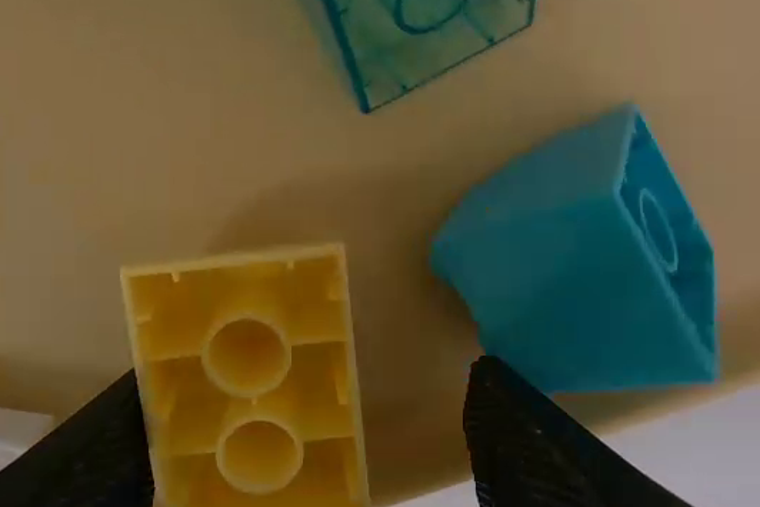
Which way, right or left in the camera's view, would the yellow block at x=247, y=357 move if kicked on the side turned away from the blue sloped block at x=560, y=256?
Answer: right
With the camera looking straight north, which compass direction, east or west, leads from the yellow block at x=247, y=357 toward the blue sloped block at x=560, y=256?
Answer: east
